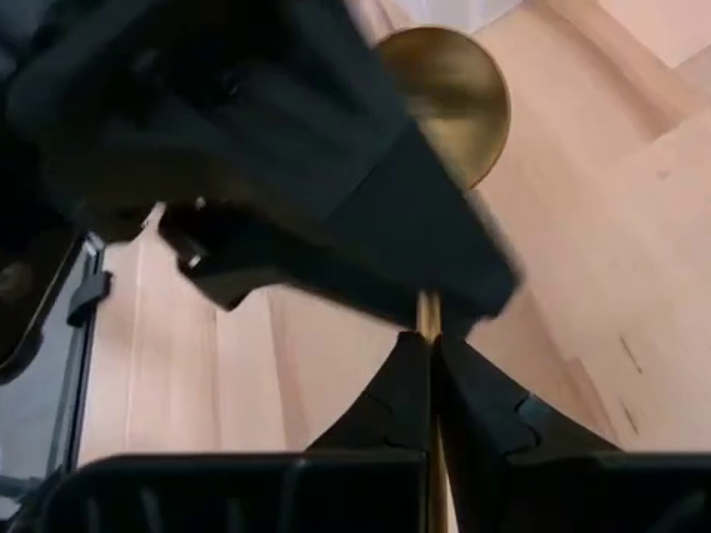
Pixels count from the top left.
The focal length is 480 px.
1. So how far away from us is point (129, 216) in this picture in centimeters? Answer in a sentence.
The camera sees point (129, 216) at a depth of 9.5 centimetres.
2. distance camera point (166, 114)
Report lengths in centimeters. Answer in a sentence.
Point (166, 114) lies at roughly 8.6 centimetres from the camera.
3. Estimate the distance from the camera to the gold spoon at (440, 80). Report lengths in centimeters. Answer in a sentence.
The range from the camera to the gold spoon at (440, 80) is 12.0 centimetres.
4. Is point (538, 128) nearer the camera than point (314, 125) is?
no
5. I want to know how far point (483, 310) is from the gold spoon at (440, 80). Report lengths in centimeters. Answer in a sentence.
A string stretched from point (483, 310) to the gold spoon at (440, 80) would measure 6.1 centimetres.
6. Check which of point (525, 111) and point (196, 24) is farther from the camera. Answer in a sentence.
Between point (525, 111) and point (196, 24), the one lying at greater depth is point (525, 111).
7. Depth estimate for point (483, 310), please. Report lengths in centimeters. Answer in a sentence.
The z-distance from the camera to point (483, 310) is 9.4 centimetres.
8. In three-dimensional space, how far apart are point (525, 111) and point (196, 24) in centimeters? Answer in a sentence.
The 3D distance between point (525, 111) and point (196, 24) comes to 18.6 centimetres.
